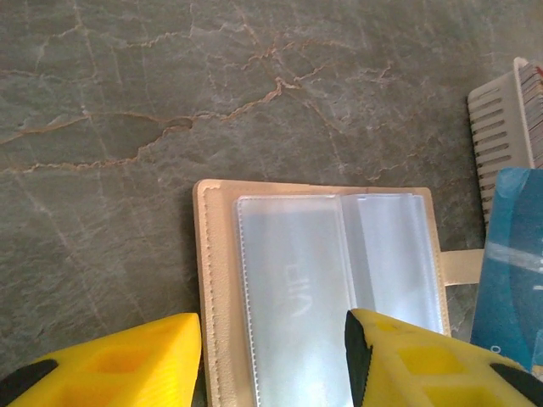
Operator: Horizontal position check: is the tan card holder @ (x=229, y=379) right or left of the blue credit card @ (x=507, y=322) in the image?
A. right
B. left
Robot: B. left
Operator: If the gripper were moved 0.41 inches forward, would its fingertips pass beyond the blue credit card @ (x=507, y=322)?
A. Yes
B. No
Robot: B. No
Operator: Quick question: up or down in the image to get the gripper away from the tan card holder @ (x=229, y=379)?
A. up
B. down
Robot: A. up
